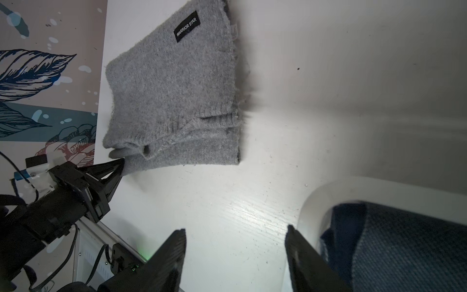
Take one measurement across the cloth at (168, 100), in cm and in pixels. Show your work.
True size ≈ 21.9 cm
Edge pixels: (164, 22), (173, 164)
Size in the image = √((173 - 164)² + (164 - 22)²) = 142 px
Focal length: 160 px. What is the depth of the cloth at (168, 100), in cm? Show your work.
Depth = focal length × true size / size in the image = 160 × 21.9 / 142 = 24.7 cm
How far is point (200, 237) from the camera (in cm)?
28.9
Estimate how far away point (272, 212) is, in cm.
23.1
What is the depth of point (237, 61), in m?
0.249
